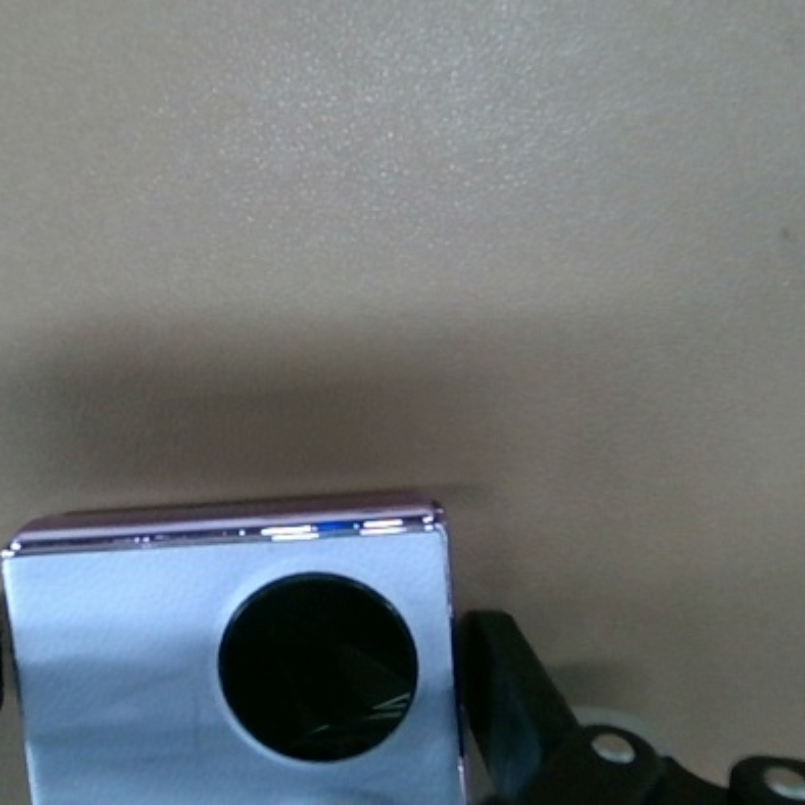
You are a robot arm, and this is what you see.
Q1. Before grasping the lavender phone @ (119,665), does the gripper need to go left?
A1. yes

